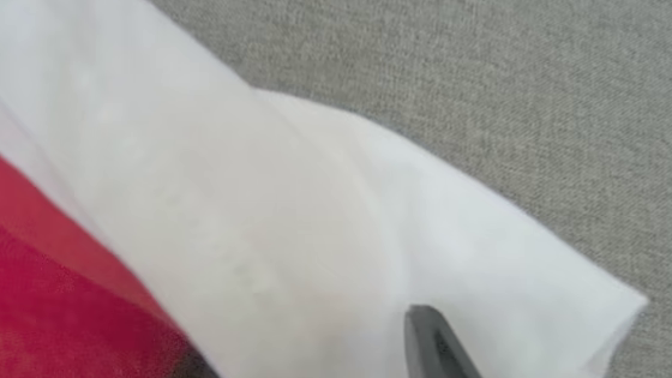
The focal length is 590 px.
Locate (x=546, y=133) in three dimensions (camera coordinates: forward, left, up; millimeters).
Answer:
(166, -58, 15)

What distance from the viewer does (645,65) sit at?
184 mm

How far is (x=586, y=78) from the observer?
17.6 centimetres

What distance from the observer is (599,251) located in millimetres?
153

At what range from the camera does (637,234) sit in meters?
0.158

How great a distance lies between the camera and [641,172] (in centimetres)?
16.6

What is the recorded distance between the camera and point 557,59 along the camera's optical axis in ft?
0.582

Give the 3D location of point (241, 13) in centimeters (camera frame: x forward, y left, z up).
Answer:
(16.4, 2.4, 4.4)

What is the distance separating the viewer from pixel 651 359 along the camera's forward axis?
0.143 meters

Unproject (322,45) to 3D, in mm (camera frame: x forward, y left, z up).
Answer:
(164, 4, 37)

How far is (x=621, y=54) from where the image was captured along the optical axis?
18.3 centimetres

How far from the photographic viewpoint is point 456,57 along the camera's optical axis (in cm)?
17.1
